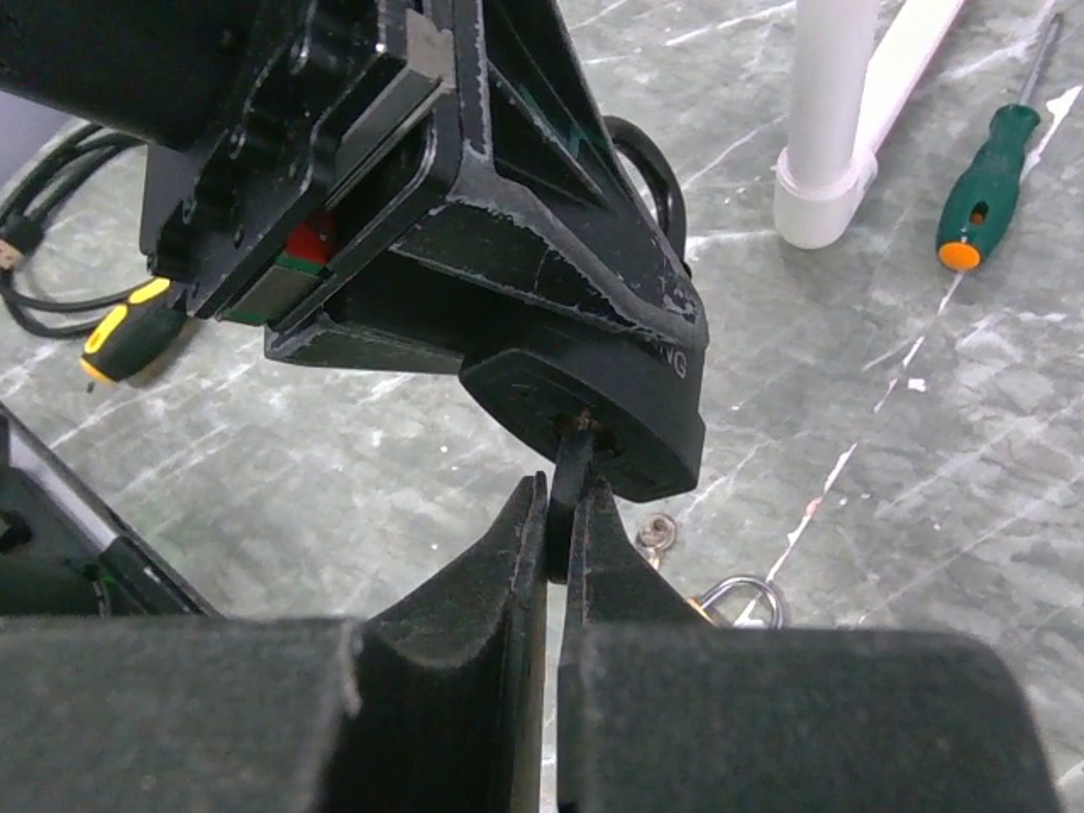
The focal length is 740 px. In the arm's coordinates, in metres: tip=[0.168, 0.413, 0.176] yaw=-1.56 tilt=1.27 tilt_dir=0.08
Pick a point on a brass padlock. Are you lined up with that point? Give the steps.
Brass padlock: at (768, 591)
Where the gripper would land, going straight down: (668, 601)
Gap right in the picture ≈ 0.040 m
Gap up in the picture ≈ 0.003 m
Picture right, in the arm's axes = (cos(yaw), sin(yaw)) = (cos(-1.56), sin(-1.56)) = (0.011, -1.000)
Picture up, in the arm's axes = (-sin(yaw), cos(yaw)) = (1.000, 0.011)
Move = gap right × picture right + gap up × picture up = 0.040 × (0.011, -1.000) + 0.003 × (1.000, 0.011) = (0.003, -0.040) m
Goal = tip + move = (0.168, 0.413) + (0.003, -0.040) = (0.171, 0.373) m
Distance to move = √(0.003² + (-0.040)²) = 0.040 m
Lined up (within 0.02 m)? 0.040 ≥ 0.02, so no
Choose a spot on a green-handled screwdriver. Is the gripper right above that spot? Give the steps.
Green-handled screwdriver: at (978, 215)
Where the gripper would land, going straight down: (668, 601)
Gap right in the picture ≈ 0.141 m
Gap up in the picture ≈ 0.153 m
Picture right, in the arm's axes = (cos(yaw), sin(yaw)) = (cos(-1.56), sin(-1.56)) = (0.011, -1.000)
Picture up, in the arm's axes = (-sin(yaw), cos(yaw)) = (1.000, 0.011)
Move = gap right × picture right + gap up × picture up = 0.141 × (0.011, -1.000) + 0.153 × (1.000, 0.011) = (0.155, -0.139) m
Goal = tip + move = (0.168, 0.413) + (0.155, -0.139) = (0.323, 0.274) m
Distance to move = √(0.155² + (-0.139)²) = 0.208 m
Lined up (within 0.02 m)? 0.208 ≥ 0.02, so no
